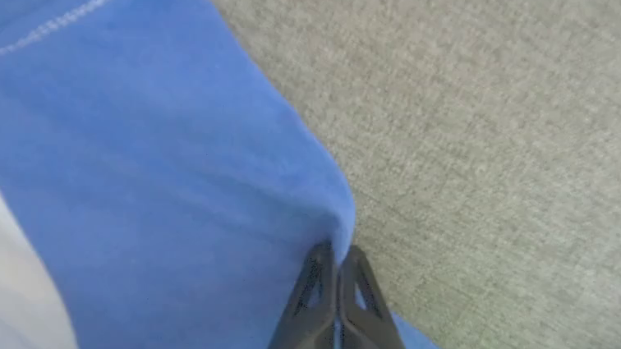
Does the point at 546,82 sit beyond the 1.6 inches mark from the camera? Yes or no?
Answer: Yes
Checking: how far is the point at 559,37 from my camera right now? Reply in plain English.
Answer: The camera is 3.5 inches from the point at 559,37.
Camera-to-point at 604,159 range? Reply in plain English.
Answer: The camera is 3.5 inches from the point at 604,159.
What depth would a depth sensor at the camera report for the point at 593,273? Reply in plain English.
Answer: The depth is 3.6 inches.
